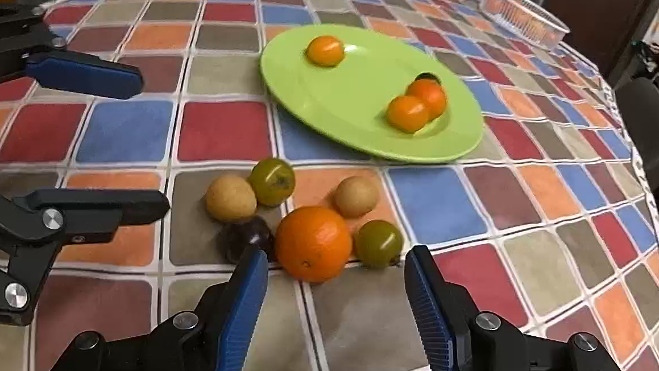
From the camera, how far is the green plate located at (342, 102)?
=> 30.5cm
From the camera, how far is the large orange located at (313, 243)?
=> 16.4cm
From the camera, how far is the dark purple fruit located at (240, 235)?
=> 17.1cm
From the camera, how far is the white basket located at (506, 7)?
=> 74.6cm
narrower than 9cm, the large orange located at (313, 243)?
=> yes
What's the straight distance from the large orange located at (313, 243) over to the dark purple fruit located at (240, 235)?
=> 3.8cm
